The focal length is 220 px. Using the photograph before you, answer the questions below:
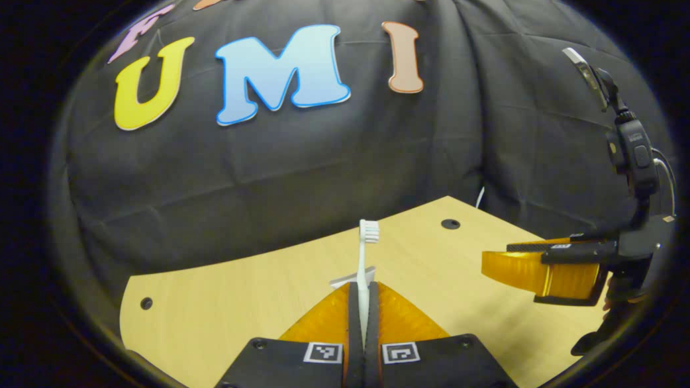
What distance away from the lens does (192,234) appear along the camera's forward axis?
1.841 feet

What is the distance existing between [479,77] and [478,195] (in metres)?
0.657

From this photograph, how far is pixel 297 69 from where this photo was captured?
514mm

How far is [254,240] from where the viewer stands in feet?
2.111

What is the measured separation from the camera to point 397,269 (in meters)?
0.408

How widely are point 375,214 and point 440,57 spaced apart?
768 millimetres

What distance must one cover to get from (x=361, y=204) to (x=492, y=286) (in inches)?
19.97

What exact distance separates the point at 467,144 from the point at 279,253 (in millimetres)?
863

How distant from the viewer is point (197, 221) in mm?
558

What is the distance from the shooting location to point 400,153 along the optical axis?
70.9cm

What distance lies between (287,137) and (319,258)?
384 mm

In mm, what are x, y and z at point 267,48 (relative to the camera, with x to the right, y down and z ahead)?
(-242, -490, 457)

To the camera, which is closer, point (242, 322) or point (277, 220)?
point (242, 322)

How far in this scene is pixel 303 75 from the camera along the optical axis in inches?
20.77

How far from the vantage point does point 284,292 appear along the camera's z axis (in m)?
0.386

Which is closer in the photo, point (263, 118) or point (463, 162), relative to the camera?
point (263, 118)

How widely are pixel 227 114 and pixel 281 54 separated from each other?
0.253m

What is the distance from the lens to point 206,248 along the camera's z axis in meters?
0.592

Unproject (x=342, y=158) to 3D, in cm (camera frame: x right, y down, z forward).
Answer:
(-1.0, -12.5, 64.9)

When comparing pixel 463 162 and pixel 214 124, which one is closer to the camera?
pixel 214 124

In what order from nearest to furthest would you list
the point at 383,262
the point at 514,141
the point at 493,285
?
the point at 493,285 < the point at 383,262 < the point at 514,141

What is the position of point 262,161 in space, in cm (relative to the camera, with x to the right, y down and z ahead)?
(-24.3, -10.9, 58.4)

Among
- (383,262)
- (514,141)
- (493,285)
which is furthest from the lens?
(514,141)
